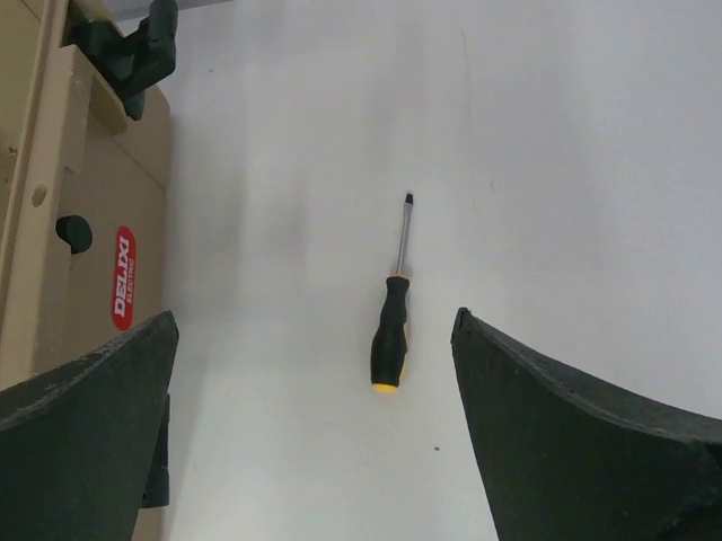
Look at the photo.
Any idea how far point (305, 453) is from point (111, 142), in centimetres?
roughly 26.3 cm

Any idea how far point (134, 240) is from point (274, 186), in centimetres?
roughly 12.7 cm

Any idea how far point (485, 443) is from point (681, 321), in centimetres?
roughly 27.8 cm

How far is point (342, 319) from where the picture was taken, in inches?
roughly 14.5 in

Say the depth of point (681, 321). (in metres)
roughly 0.336 m

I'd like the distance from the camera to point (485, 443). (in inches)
roughly 4.9 in

